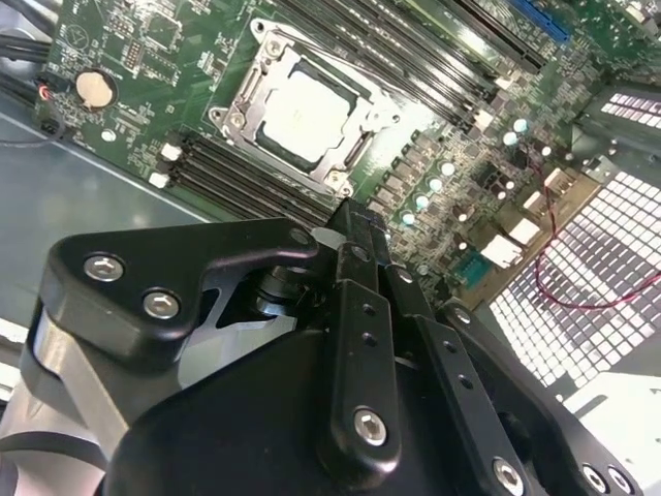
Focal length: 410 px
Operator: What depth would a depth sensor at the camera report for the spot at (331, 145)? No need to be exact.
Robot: 25 centimeters
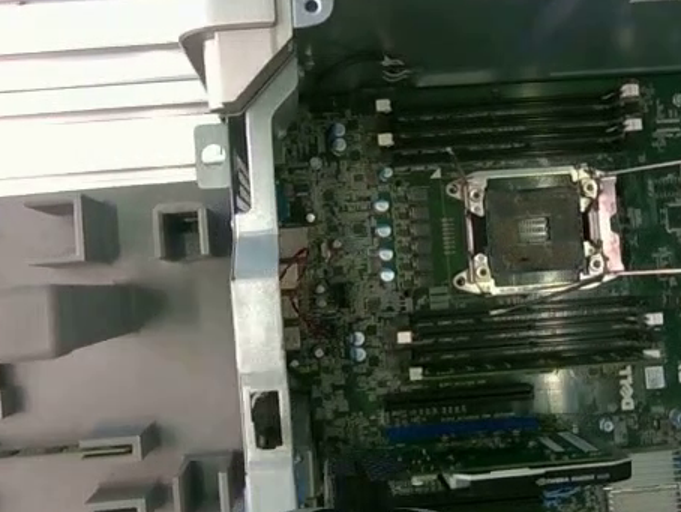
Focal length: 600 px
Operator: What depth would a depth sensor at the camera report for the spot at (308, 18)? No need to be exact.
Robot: 21 centimeters
